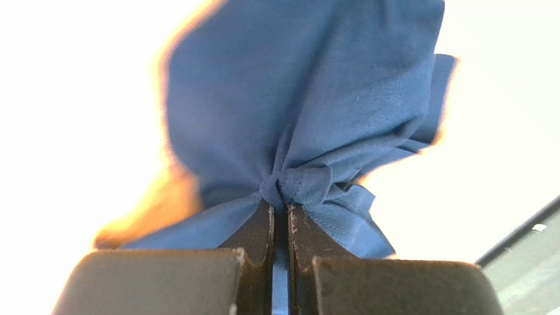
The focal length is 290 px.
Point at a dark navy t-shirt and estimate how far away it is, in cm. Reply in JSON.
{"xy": [298, 99], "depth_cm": 17.8}
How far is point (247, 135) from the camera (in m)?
0.189
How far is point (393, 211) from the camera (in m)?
0.247
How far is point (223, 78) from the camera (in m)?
0.184
